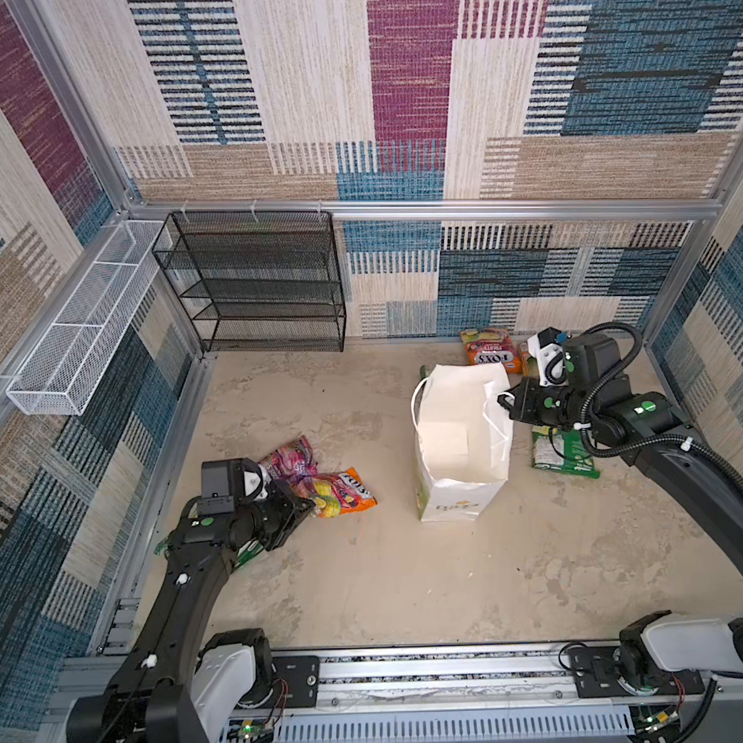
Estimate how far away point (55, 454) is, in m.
0.757
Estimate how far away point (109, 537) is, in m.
0.887
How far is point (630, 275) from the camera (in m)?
1.155
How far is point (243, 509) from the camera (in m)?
0.693
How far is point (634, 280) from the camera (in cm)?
116.7
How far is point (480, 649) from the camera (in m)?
0.785
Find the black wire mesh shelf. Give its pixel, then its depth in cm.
(251, 283), 113.5 cm
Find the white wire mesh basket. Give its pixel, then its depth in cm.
(47, 381), 70.2 cm
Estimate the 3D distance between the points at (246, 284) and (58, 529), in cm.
63.2
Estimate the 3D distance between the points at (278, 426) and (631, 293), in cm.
93.2
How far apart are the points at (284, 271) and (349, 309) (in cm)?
18.1
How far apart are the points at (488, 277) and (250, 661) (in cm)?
91.4
